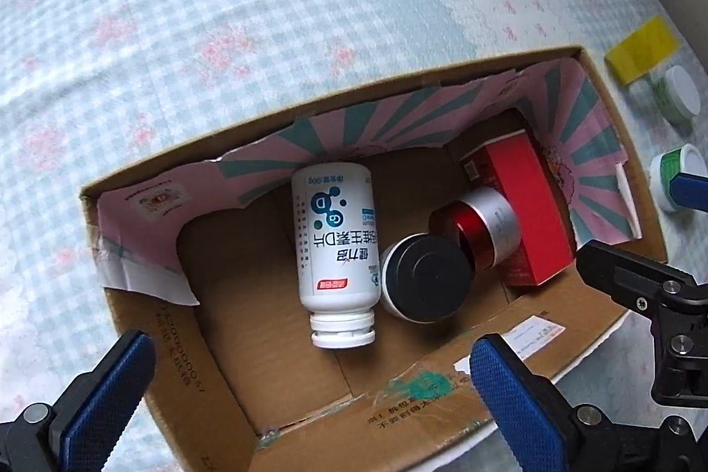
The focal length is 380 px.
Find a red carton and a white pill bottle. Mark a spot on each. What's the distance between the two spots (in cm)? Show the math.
Red carton: pixel (526, 209), depth ≈ 23.3 cm
White pill bottle: pixel (335, 246), depth ≈ 22.1 cm
Difference in the image plane ≈ 13.8 cm
Depth difference = 23.3 - 22.1 = 1.2 cm
Straight-line distance = √(difference in the image plane² + depth difference²) = √(13.8² + 1.2²) = 13.9 cm
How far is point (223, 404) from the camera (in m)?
0.21
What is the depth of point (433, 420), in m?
0.17
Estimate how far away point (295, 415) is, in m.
0.24
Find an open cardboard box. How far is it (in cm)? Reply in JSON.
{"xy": [254, 458], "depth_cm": 19.9}
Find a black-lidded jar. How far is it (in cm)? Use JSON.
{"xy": [427, 276], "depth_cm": 22.4}
